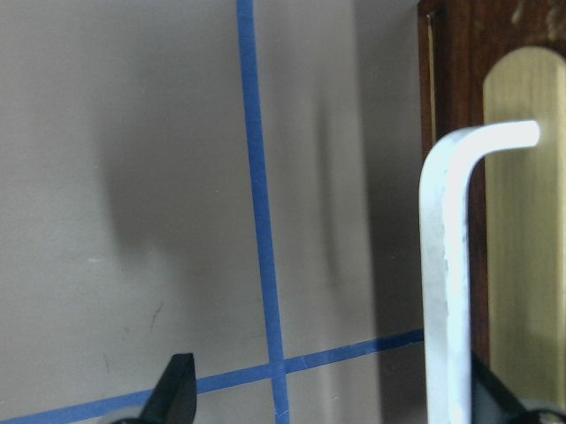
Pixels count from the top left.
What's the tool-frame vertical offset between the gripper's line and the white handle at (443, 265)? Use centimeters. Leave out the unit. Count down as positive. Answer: -4.4
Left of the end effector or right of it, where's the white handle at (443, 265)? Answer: right
